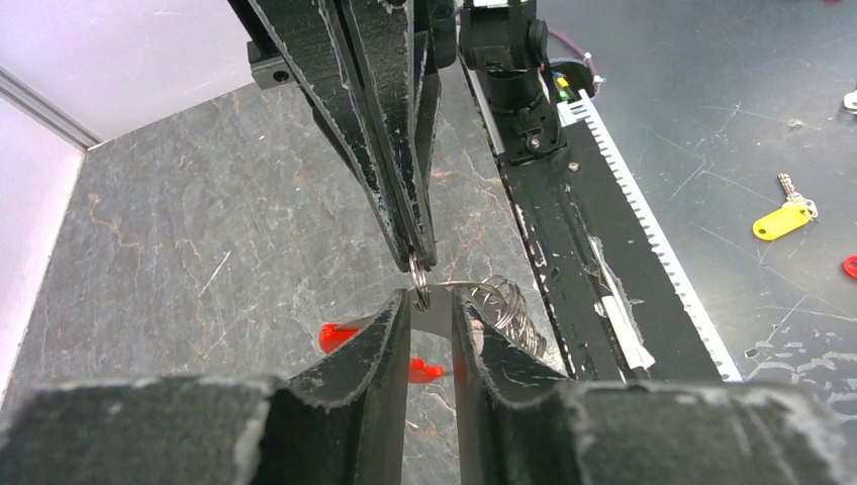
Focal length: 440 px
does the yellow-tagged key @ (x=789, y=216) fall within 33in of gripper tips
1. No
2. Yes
2
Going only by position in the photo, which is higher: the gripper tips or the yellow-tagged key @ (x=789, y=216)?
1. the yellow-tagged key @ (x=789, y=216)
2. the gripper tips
1
